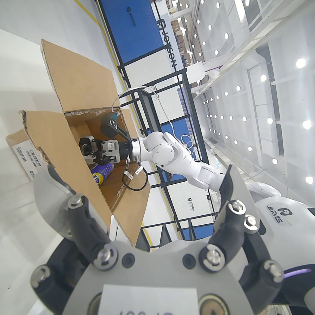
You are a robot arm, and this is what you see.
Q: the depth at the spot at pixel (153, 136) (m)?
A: 0.455 metres.
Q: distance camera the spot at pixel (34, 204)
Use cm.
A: 30.9 centimetres.
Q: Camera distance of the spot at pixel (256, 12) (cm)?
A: 317.0 centimetres.
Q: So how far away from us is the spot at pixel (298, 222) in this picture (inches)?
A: 13.1 inches.
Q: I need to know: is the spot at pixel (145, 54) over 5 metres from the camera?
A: No.
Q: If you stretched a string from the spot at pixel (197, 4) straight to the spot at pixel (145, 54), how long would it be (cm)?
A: 322.9 centimetres.
